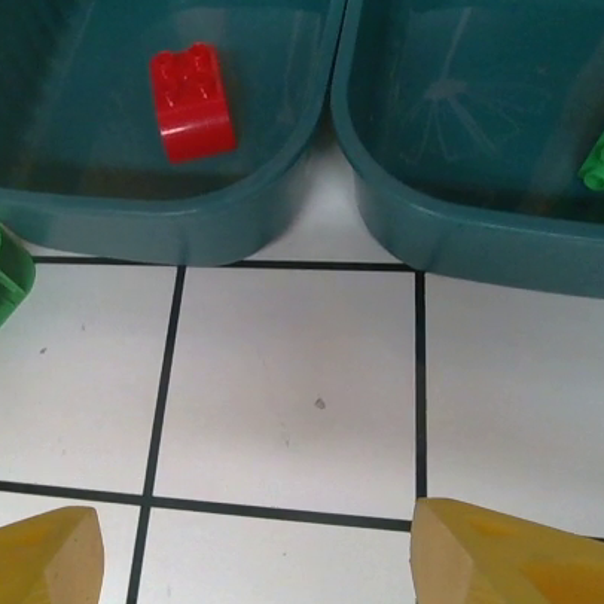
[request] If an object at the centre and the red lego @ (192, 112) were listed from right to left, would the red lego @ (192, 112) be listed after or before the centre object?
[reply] after
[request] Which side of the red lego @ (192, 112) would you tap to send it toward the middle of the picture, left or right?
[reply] left
